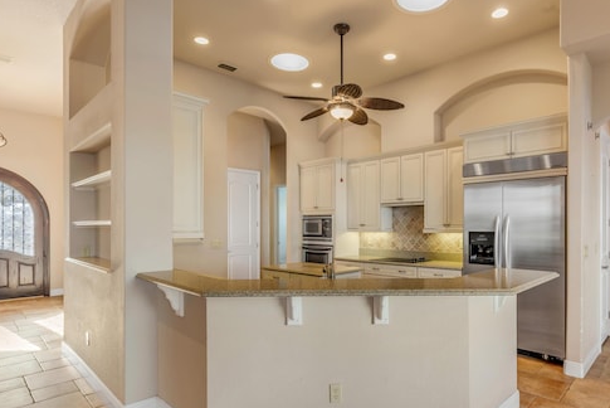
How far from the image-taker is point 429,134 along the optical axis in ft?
16.6

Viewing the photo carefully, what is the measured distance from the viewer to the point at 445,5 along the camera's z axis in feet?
11.8

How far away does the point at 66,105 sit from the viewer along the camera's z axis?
426 cm

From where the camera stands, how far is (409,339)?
6.89 feet

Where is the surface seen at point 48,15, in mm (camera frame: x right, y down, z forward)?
(-2541, -1869, 4116)

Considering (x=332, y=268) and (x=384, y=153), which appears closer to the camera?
(x=332, y=268)

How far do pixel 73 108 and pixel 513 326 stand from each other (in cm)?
458

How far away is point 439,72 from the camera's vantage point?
16.2ft

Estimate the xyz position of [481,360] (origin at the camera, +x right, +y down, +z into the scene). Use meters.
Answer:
(1.09, 0.96, 2.17)

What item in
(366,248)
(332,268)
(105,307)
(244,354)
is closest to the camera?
(244,354)

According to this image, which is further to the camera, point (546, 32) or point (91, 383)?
point (546, 32)

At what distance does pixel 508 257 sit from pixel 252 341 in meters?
2.79

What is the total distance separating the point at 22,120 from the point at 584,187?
28.6 feet

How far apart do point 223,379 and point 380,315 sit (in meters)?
0.98

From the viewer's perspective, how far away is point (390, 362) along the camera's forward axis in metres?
2.11

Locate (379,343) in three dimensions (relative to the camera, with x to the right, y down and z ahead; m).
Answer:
(0.44, 0.81, 2.11)

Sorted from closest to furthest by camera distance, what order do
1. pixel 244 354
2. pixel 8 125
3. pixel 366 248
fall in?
pixel 244 354 → pixel 366 248 → pixel 8 125

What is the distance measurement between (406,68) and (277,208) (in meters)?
4.16

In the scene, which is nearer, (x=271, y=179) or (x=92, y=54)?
(x=92, y=54)

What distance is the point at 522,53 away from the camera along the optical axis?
13.5 ft

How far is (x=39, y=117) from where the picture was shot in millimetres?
7518

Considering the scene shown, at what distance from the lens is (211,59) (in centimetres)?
506

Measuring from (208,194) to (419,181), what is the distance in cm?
286
